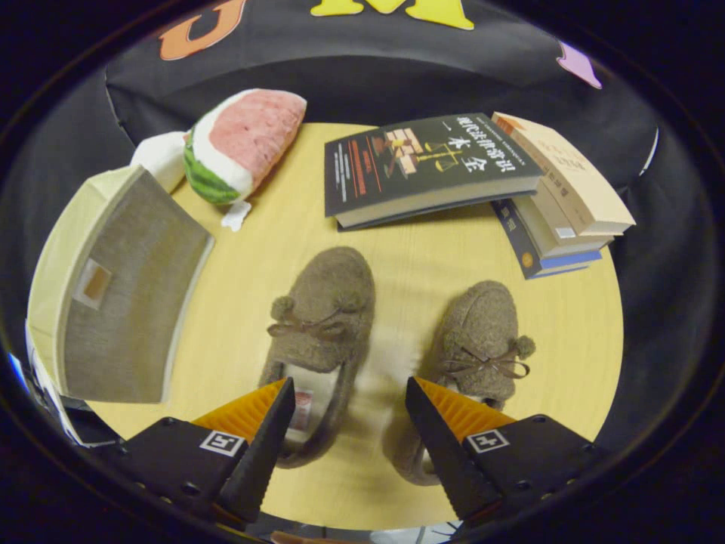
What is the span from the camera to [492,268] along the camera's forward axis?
0.279m

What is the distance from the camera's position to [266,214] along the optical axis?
308 millimetres

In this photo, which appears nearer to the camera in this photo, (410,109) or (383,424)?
(383,424)

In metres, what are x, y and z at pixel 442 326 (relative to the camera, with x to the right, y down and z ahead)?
(0.083, 0.064, 0.239)

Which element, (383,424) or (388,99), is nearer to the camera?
(383,424)

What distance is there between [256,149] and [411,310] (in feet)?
0.987

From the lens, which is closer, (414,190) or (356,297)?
(356,297)

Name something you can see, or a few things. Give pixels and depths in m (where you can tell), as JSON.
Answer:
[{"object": "storage box", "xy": [119, 290]}, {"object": "watermelon-slice plush", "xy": [245, 143], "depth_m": 0.244}, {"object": "dark book", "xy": [421, 167], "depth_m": 0.246}, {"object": "round wooden table", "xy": [418, 287], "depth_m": 0.262}]

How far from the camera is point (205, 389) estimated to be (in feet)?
0.624

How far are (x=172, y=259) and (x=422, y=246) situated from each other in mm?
300

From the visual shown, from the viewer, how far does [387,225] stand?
0.996 ft

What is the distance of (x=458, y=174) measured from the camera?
227 millimetres

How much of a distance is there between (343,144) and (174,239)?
0.271 metres

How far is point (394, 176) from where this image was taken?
0.829 feet

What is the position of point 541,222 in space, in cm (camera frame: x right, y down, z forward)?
(21.7, -7.0, 23.0)

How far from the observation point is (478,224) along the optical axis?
315mm

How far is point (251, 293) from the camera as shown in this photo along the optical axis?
0.250 m

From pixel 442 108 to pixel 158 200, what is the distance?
58.6 cm
